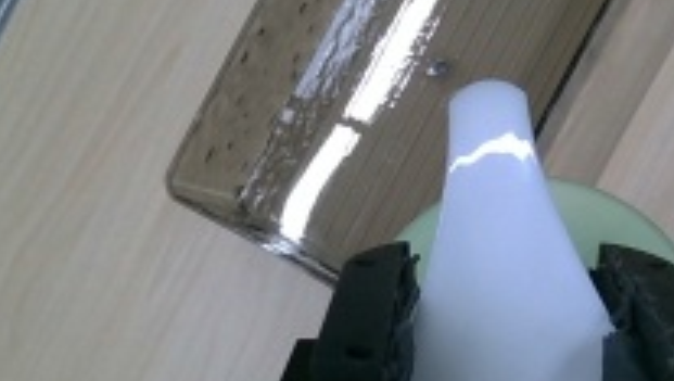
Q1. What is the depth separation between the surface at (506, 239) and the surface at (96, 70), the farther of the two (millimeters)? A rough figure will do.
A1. 377

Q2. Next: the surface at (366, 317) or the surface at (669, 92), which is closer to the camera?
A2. surface at (366, 317)

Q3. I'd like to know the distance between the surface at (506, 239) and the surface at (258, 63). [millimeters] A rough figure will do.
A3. 304

